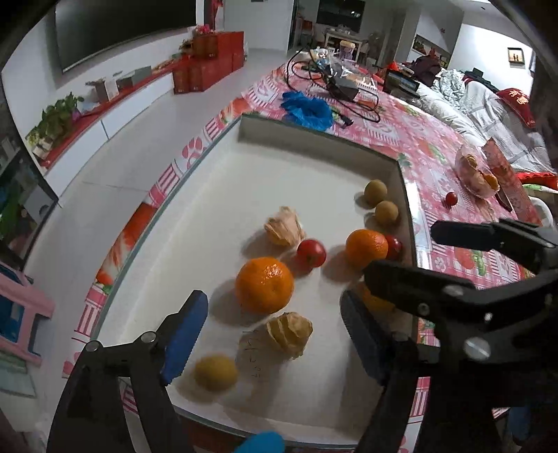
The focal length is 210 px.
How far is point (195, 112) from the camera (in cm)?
135.7
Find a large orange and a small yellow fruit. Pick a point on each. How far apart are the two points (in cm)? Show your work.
Large orange: at (264, 284), depth: about 12.5 cm
Small yellow fruit: at (215, 372), depth: about 10.9 cm
Difference across the image: about 6.3 cm
Depth difference = 12.5 - 10.9 = 1.6 cm
Straight-line distance = sqrt(difference across the image^2 + depth difference^2) = sqrt(6.3^2 + 1.6^2) = 6.5 cm
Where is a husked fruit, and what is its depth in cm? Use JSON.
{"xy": [289, 333], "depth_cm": 11.6}
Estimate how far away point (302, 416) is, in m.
0.11
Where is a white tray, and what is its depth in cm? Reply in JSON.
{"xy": [279, 167], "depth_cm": 23.4}
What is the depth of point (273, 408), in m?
0.11
